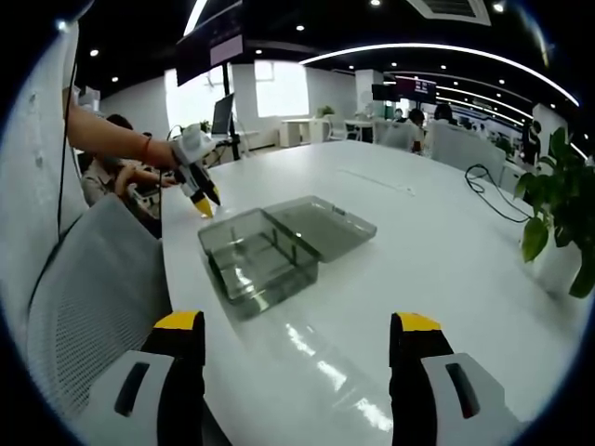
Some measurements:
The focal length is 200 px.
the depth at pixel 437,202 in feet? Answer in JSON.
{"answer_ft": 1.4}
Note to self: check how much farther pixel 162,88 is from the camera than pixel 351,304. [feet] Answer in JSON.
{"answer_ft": 8.7}
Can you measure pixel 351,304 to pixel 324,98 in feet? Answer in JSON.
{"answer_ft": 20.9}
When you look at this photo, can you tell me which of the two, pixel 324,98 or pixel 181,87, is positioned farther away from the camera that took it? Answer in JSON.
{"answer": "pixel 324,98"}
